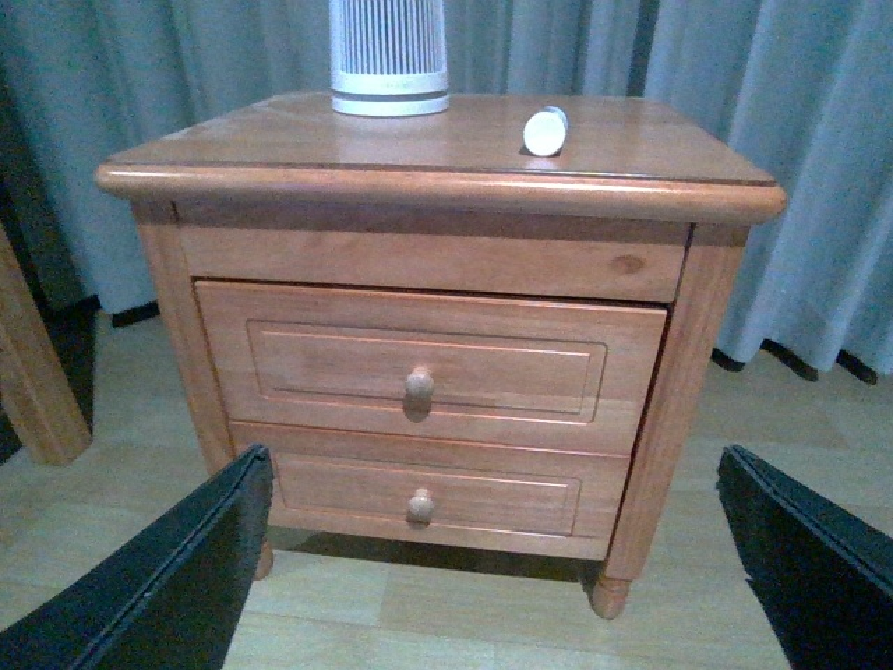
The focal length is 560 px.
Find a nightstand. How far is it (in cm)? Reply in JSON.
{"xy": [434, 173], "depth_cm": 37.3}
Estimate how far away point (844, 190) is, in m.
0.89
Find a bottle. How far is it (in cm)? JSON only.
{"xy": [544, 129], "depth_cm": 39.4}
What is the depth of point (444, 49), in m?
0.57
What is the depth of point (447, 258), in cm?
41.0
